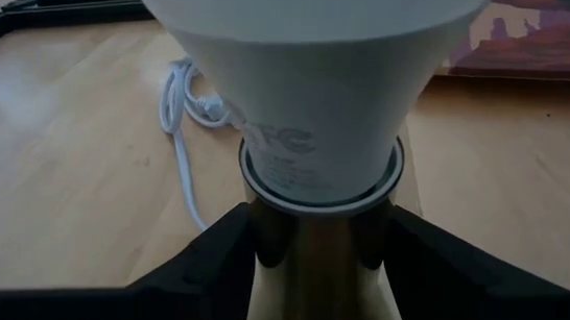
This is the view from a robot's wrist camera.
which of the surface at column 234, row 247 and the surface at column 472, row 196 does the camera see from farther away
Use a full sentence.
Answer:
Of the surface at column 234, row 247 and the surface at column 472, row 196, the one sitting further away is the surface at column 472, row 196.
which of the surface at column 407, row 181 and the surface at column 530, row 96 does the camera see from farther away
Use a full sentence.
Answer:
Of the surface at column 407, row 181 and the surface at column 530, row 96, the one sitting further away is the surface at column 530, row 96.
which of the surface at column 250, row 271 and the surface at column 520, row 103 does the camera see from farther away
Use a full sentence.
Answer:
Of the surface at column 250, row 271 and the surface at column 520, row 103, the one sitting further away is the surface at column 520, row 103.
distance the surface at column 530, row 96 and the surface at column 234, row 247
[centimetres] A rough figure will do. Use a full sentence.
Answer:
The Euclidean distance from the surface at column 530, row 96 to the surface at column 234, row 247 measures 22 cm.
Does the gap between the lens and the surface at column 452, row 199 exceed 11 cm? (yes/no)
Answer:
Yes
